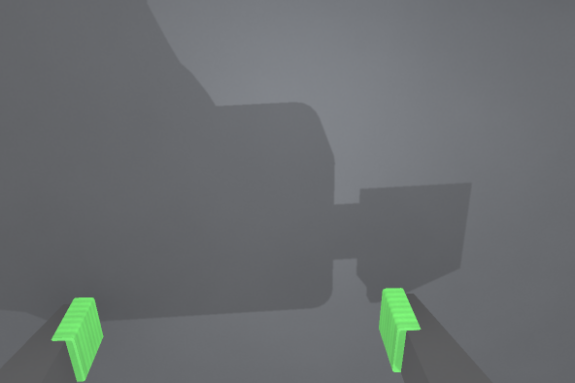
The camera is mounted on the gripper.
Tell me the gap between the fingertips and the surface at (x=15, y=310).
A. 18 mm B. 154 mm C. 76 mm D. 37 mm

C. 76 mm

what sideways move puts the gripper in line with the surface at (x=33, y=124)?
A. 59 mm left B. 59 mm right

A. 59 mm left

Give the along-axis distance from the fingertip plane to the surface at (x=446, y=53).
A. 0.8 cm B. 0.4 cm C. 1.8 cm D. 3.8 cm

C. 1.8 cm

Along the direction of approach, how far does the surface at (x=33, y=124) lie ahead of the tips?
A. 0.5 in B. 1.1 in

A. 0.5 in

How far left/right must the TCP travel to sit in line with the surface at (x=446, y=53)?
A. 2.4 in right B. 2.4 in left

A. 2.4 in right

